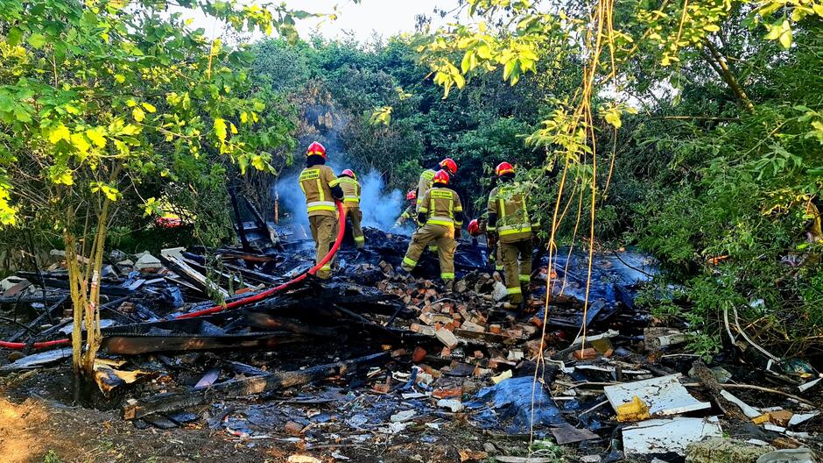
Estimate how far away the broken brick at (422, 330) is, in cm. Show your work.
Edge pixels: (409, 326), (436, 331)
Real size ≈ 37.2 cm
Size in pixels = √((436 - 409)² + (331 - 326)²) = 27 px
Focal length ≈ 560 px
Distance from the camera = focal length × real size / size in pixels = 560 × 37.2 / 27 = 771.6 cm
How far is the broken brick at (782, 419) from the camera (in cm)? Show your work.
Edge pixels: (768, 413), (792, 416)
Real size ≈ 21.0 cm
Size in pixels = √((792 - 768)² + (416 - 413)²) = 24 px
Distance from the camera = focal length × real size / size in pixels = 560 × 21.0 / 24 = 490.0 cm
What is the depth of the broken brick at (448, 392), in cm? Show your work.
Edge pixels: (431, 393), (462, 391)
Real size ≈ 33.8 cm
Size in pixels = √((462 - 431)² + (393 - 391)²) = 31 px
Distance from the camera = focal length × real size / size in pixels = 560 × 33.8 / 31 = 610.6 cm
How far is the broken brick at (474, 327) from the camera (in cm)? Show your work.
Edge pixels: (461, 325), (485, 329)
Real size ≈ 34.8 cm
Size in pixels = √((485 - 461)² + (329 - 325)²) = 24 px
Distance from the camera = focal length × real size / size in pixels = 560 × 34.8 / 24 = 812.0 cm
